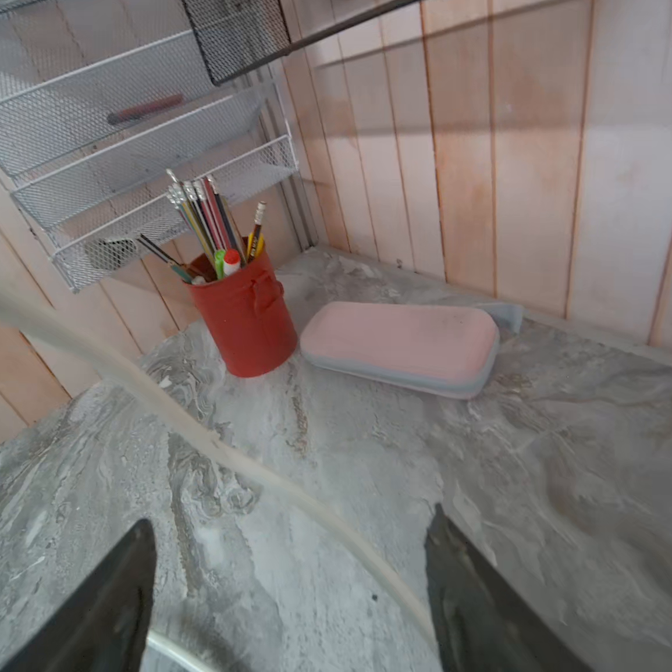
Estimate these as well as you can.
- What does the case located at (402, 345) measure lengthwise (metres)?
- 0.177 m.
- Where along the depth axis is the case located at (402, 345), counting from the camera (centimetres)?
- 33.2 cm.
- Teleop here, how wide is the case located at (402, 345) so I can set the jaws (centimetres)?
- 7.7 cm.
